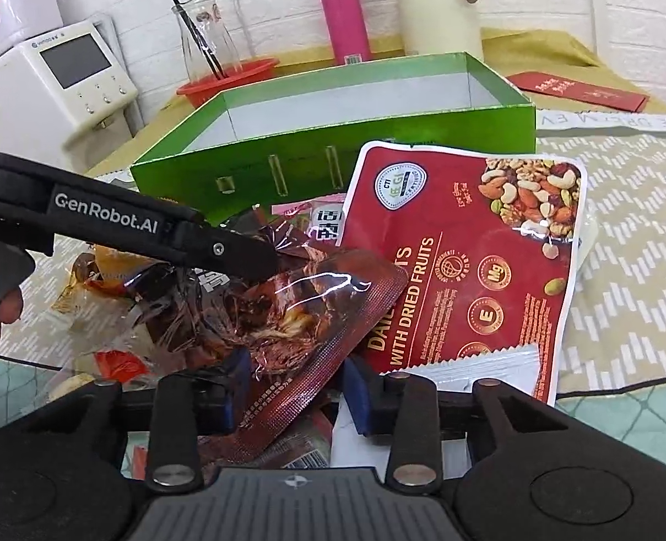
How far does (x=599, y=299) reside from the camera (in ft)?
0.574

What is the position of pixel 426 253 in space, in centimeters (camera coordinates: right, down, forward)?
(4.0, -0.7, 17.1)

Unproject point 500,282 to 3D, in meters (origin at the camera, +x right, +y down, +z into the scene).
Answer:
(0.067, 0.005, 0.155)

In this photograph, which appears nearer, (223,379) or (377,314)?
(223,379)

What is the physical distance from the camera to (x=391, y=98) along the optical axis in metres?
0.409

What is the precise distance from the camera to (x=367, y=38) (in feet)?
1.996

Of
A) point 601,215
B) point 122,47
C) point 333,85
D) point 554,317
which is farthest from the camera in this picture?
point 122,47

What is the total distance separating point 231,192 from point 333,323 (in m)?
0.148

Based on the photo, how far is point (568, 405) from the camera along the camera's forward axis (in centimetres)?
13.8

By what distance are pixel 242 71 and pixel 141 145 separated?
211mm

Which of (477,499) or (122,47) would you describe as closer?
(477,499)

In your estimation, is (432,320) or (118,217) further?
(432,320)

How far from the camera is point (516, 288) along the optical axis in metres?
0.153

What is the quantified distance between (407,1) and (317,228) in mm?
534

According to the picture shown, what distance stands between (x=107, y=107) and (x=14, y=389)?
0.654 meters

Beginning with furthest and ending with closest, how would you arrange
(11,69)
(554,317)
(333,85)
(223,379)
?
(11,69) → (333,85) → (554,317) → (223,379)

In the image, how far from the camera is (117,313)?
244mm

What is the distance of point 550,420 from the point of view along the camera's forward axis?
0.240 feet

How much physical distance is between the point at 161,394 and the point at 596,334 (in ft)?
0.584

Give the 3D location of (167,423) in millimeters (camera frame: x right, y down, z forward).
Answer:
(-30, 29, 69)

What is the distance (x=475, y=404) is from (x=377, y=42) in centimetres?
70.8

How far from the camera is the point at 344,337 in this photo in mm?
155

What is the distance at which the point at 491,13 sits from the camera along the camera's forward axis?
1.929ft
